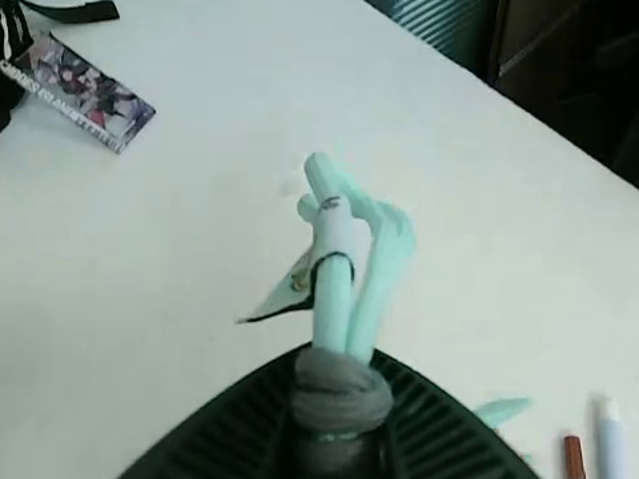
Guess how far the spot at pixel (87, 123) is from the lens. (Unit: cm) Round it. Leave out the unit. 44
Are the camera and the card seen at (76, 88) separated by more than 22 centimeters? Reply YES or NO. YES
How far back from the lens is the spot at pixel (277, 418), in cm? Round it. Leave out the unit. 11
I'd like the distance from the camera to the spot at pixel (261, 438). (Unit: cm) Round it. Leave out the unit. 10
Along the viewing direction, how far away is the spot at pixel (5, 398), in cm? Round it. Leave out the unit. 37
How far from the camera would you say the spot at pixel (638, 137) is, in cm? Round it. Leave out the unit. 77
